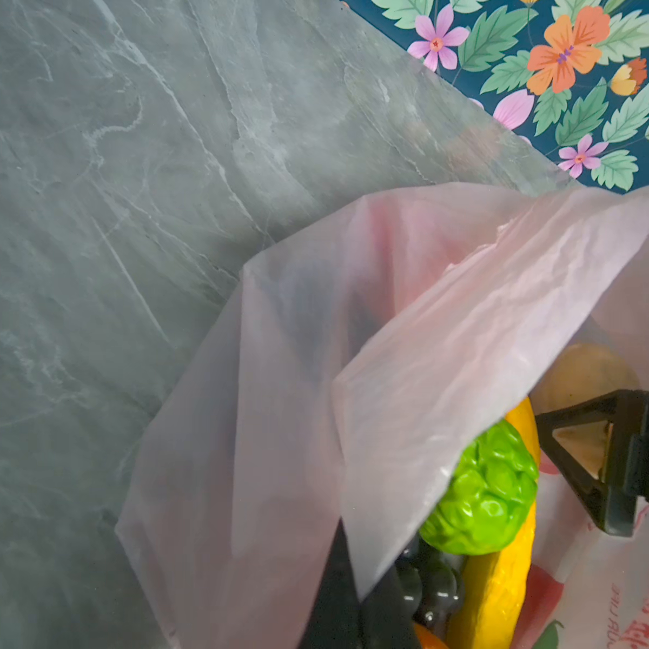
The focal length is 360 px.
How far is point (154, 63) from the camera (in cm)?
21.3
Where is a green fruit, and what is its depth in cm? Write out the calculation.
Position in the image: (478, 517)
Edges: (456, 553), (520, 438)
Apparent span = √((520 − 456)² + (553 − 438)²) = 132 px
Actual span ≈ 5.6 cm
Distance from the camera = focal length × actual span ÷ apparent span = 360 × 5.6 ÷ 132 = 15.3 cm
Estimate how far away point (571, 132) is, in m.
0.46
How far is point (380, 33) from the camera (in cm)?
35.1
